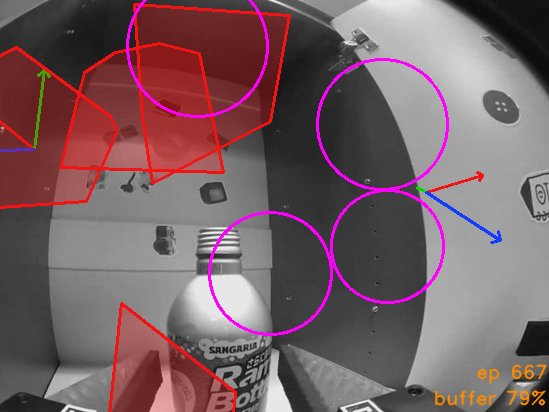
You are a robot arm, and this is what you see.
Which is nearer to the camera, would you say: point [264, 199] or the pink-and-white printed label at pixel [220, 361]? The pink-and-white printed label at pixel [220, 361].
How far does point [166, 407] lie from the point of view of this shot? Its depth is about 6.2 inches.
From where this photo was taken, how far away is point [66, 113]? That's 9.9 inches.
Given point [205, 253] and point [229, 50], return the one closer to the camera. The nearer one is point [205, 253].
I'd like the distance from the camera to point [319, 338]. I'd say 11.4 inches.
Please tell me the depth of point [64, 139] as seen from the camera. The camera is 10.6 inches from point [64, 139].
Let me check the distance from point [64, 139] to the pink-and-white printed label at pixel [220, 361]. Best guess: 15.5 inches.
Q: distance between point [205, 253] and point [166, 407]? Approximately 8.4 inches.
